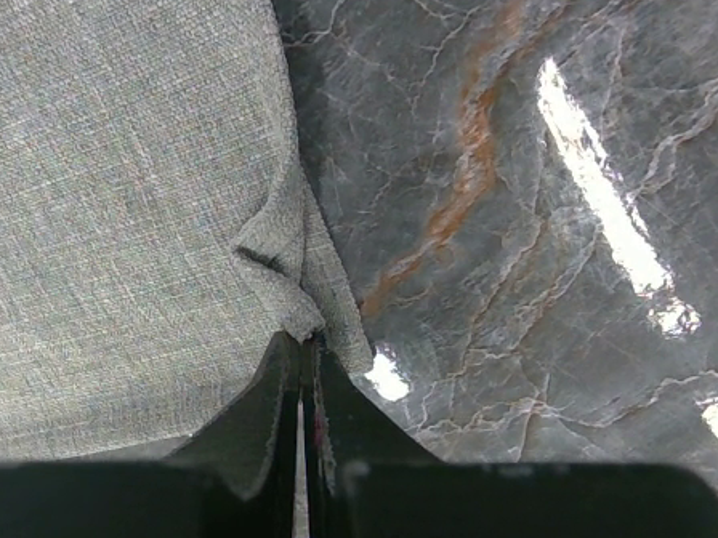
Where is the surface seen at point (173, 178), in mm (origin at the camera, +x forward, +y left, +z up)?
(139, 42, 21)

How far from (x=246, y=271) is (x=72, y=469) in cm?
11.2

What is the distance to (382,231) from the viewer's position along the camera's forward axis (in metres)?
0.14

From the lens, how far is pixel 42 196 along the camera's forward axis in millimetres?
145

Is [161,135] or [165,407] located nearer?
[161,135]

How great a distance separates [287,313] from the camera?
0.488 feet

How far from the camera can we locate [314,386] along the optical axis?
4.28 inches

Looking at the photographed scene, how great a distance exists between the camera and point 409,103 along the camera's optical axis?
12.7cm

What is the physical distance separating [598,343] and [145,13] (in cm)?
12.0

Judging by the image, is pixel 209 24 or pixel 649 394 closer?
pixel 209 24

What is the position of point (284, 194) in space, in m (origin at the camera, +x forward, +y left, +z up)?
(0.136, 0.016, 0.016)

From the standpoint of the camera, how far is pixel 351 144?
132 millimetres

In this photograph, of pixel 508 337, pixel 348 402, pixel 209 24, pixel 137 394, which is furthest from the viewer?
pixel 137 394

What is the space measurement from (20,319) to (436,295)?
0.11 metres

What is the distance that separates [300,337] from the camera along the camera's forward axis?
0.497 ft

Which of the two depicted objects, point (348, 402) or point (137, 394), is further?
point (137, 394)

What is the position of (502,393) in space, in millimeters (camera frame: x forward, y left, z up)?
(153, -34, -30)

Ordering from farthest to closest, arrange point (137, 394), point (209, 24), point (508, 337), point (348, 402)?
point (137, 394) > point (508, 337) > point (209, 24) > point (348, 402)

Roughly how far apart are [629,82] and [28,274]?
0.14 m

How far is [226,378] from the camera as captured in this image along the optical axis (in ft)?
0.53

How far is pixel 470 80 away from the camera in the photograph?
123 mm

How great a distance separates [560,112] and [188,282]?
91 mm

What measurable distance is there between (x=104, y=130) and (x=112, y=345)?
58mm
